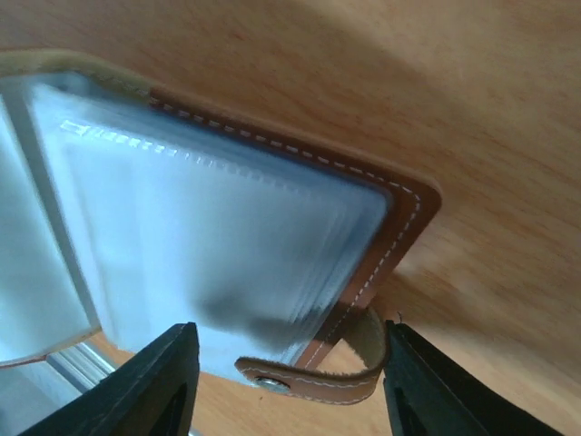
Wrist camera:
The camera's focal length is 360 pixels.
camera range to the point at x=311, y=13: 3 inches.
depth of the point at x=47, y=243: 3 inches.
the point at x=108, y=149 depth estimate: 3 inches.
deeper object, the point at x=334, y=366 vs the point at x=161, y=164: The point at x=334, y=366.
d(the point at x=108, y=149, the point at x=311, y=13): 2 inches.
